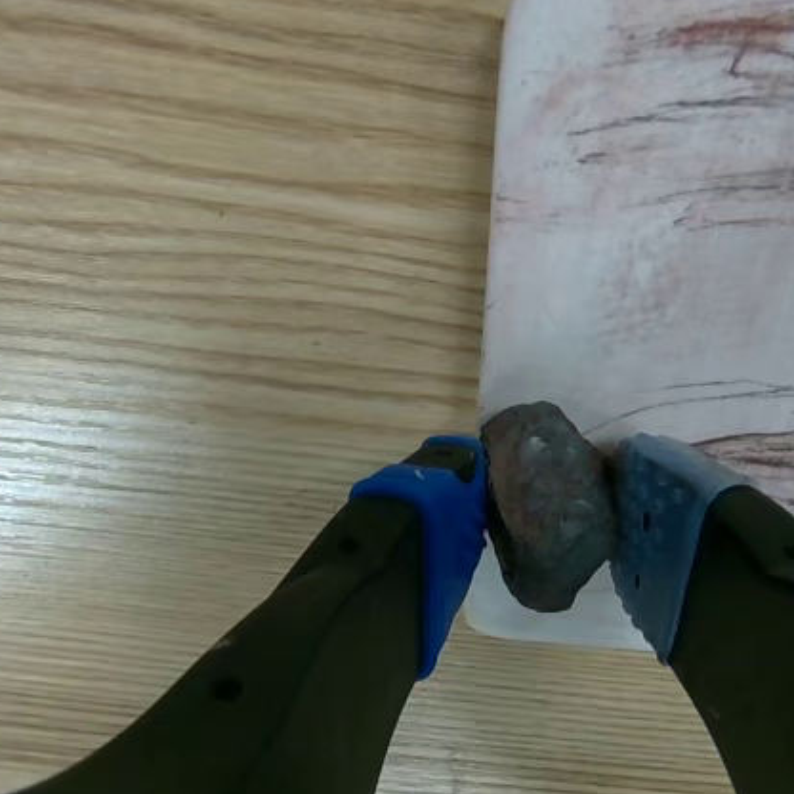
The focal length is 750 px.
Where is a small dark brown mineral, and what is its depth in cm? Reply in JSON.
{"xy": [554, 504], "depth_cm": 11.6}
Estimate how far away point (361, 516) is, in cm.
10.2
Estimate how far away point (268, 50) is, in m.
0.103
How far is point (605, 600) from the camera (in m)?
0.119
